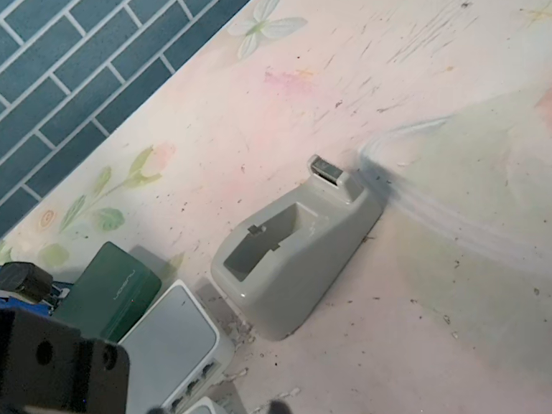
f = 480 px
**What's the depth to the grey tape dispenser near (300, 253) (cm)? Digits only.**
32.2

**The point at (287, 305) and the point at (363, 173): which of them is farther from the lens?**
point at (363, 173)

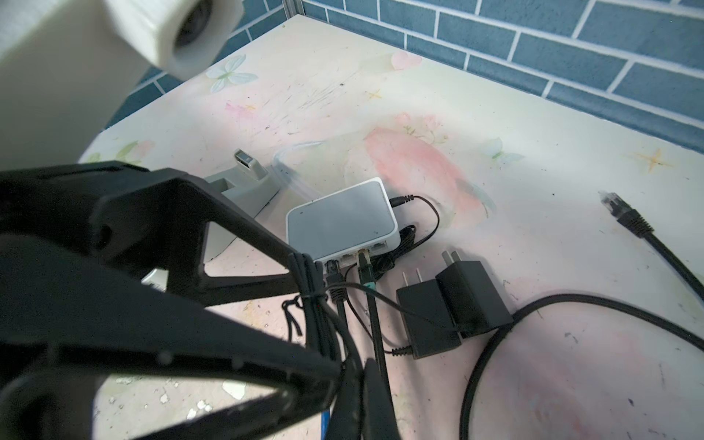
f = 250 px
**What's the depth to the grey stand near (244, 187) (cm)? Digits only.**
27.0

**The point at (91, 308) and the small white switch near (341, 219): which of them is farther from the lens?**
small white switch near (341, 219)

